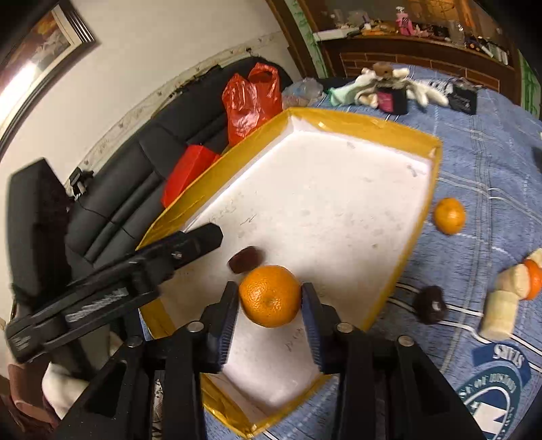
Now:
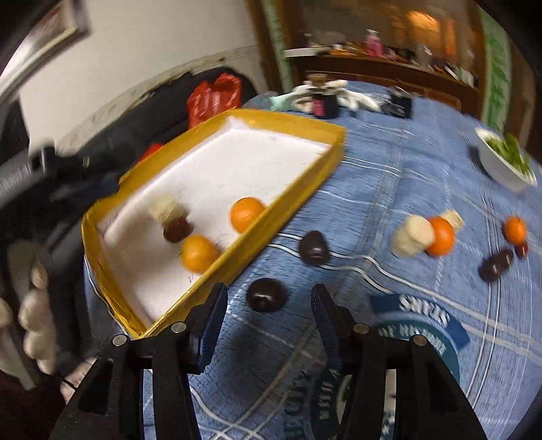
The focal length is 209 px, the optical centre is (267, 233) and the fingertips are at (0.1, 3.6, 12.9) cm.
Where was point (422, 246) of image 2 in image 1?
[521, 298]
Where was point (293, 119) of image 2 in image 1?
[373, 123]
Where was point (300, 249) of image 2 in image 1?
[416, 304]
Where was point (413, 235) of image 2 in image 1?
[517, 289]
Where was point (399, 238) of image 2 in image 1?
[505, 290]
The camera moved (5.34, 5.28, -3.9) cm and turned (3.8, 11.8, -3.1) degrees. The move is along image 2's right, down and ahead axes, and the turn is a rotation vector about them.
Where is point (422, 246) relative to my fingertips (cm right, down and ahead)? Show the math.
In image 1: (521, 298)
Lens distortion: too large to triangulate
Estimated depth ≈ 12.3 cm
Right of the camera ≈ 11.5 cm
Down from the camera ≈ 1.0 cm
From the fingertips = (right, down, depth) - fingertips = (11.5, 1.0, 12.3) - (0.1, 3.6, 12.9) = (11.4, -2.6, -0.6) cm
Between the fingers? no
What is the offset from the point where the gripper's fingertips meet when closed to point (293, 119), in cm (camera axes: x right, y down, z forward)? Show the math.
In image 1: (373, 123)
Lens distortion: too large to triangulate
Estimated depth ≈ 27.3 cm
Right of the camera ≈ 3.7 cm
Down from the camera ≈ -16.8 cm
From the fingertips = (right, down, depth) - fingertips = (3.7, -16.8, 27.3) - (0.1, 3.6, 12.9) = (3.6, -20.4, 14.4) cm
Between the fingers? no
